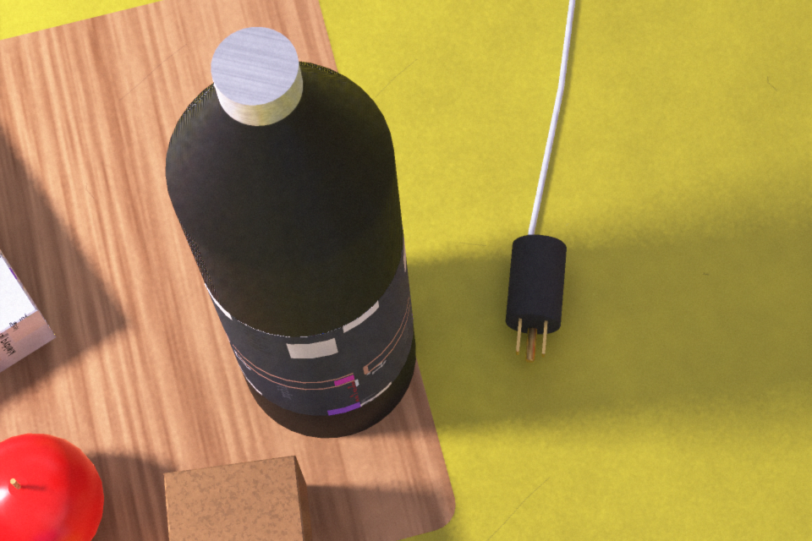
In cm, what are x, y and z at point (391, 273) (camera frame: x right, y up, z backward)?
(-0.6, -0.1, -72.2)

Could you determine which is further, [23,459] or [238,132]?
[23,459]

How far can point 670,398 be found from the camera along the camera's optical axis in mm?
867

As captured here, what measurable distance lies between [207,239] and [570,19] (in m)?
0.357

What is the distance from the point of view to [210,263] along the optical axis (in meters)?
0.673

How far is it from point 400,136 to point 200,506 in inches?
9.37

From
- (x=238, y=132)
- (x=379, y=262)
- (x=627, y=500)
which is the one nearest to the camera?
(x=238, y=132)

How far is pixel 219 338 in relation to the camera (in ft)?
2.914

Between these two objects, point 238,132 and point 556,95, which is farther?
point 556,95

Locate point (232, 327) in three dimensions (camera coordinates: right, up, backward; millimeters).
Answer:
(-75, -24, -748)

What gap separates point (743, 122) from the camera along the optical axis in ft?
3.020

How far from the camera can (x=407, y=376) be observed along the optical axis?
0.858 metres

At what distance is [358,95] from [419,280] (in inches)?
9.67

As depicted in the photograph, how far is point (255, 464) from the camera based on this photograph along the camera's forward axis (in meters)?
0.805

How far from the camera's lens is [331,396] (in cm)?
80.2

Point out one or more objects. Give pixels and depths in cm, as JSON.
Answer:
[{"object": "bottle", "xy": [298, 234], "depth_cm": 64.0}]

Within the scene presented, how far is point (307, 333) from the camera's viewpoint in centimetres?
71.9

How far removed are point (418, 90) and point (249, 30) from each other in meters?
0.343
